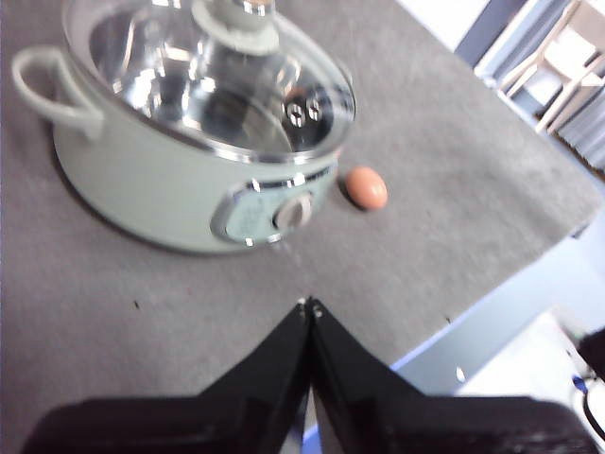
For alignment with the pot at (161, 199), the direction of travel is left.
Counting only the direction the gripper points, the pot at (161, 199) is ahead of the jaw tips by 18.2cm.
